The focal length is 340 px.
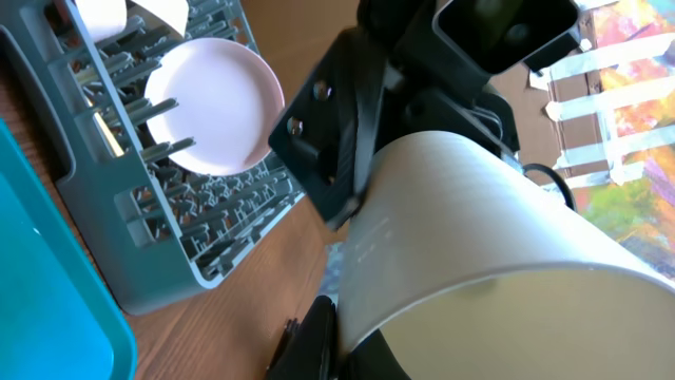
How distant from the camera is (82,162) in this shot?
343 millimetres

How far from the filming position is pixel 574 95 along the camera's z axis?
930 millimetres

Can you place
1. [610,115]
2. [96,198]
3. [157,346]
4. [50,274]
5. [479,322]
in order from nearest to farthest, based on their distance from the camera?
[479,322] < [50,274] < [96,198] < [157,346] < [610,115]

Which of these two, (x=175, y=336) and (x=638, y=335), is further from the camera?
(x=175, y=336)

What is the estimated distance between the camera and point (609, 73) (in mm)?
906

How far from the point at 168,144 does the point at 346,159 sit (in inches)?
13.97

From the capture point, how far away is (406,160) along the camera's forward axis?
0.365 ft

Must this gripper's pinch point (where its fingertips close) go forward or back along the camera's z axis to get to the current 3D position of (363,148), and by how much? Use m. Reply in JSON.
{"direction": "forward", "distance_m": 0.020}

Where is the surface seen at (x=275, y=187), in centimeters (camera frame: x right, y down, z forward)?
(-13.9, -0.8, 76.1)

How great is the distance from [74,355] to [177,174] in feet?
0.81

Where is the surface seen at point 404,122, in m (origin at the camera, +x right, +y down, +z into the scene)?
(0.032, -0.033, 0.168)

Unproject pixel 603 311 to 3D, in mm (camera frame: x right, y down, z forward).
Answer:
(69, 31, 88)

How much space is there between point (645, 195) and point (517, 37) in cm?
114.3

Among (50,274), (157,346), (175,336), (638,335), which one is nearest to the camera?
(638,335)

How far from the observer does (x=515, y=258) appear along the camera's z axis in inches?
2.34

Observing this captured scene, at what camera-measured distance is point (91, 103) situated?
336 mm

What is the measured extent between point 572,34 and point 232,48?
16.77 inches

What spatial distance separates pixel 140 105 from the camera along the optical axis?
1.373 ft

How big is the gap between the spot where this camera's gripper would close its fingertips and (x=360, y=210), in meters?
0.03

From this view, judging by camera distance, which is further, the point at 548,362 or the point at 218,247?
the point at 218,247

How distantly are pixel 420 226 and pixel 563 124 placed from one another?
3.557 feet

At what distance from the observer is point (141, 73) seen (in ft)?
1.41

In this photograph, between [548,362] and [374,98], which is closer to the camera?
[548,362]

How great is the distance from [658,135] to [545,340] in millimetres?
1161

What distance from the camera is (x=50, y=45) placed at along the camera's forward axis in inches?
12.77

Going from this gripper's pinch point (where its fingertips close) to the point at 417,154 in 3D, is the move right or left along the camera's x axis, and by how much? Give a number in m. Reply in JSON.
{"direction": "right", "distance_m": 0.026}

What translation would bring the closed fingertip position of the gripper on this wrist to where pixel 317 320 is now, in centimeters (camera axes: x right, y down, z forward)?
(-0.4, -0.5, -1.8)
